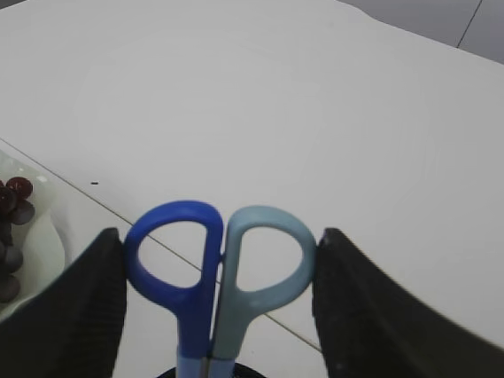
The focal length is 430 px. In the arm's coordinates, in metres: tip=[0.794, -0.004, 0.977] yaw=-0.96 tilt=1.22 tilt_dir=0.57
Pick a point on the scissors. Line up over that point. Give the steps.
Scissors: pixel (204, 358)
Going straight down, the gripper lands at: (218, 239)
Error right in the picture ≈ -0.001 m
Error up in the picture ≈ -0.019 m
Picture right, in the arm's axes = (cos(yaw), sin(yaw)) = (cos(-0.96), sin(-0.96)) = (0.574, -0.819)
Picture up, in the arm's axes = (-sin(yaw), cos(yaw)) = (0.819, 0.574)
Move = error right · picture right + error up · picture up = -0.001 · (0.574, -0.819) + (-0.019) · (0.819, 0.574) = (-0.016, -0.010) m
Goal = tip + move = (0.794, -0.004) + (-0.016, -0.010) = (0.778, -0.014) m
Length of the move = √((-0.016)² + (-0.010)²) = 0.019 m
Lined up before the move (within 0.02 m)? 0.019 < 0.02, so yes
